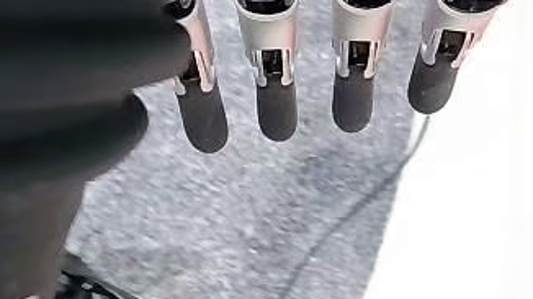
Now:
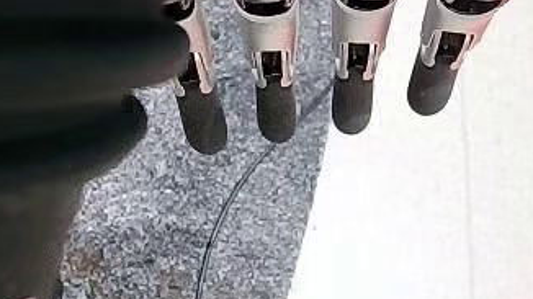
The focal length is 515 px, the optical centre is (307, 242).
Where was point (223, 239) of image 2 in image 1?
[293, 297]
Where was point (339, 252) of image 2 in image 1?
out of view
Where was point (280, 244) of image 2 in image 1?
out of view
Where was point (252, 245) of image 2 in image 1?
out of view
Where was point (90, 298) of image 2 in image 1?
out of view
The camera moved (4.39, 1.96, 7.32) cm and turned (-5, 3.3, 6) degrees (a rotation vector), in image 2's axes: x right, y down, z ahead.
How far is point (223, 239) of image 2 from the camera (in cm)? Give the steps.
Same point in image 1: (293, 297)
Lens distortion: small
Without the rotation = (293, 297) rotated by (5, -3.3, -6) degrees = (267, 255)
Parallax in x = 267 - 223 = 44 px
Pixels from centre = 267 - 307 = -40 px
Depth = (focal length * move right - pixels from centre * move ahead) / parallax = (515 * 4.39 - (-40) * 7.32) / 44 = (2260.85 - (-292.8)) / 44 = 2553.65 / 44 = 58.0 cm
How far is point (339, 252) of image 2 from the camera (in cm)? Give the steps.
Same point in image 1: out of view, so can't triangulate
Depth by eye: about 65.3 cm
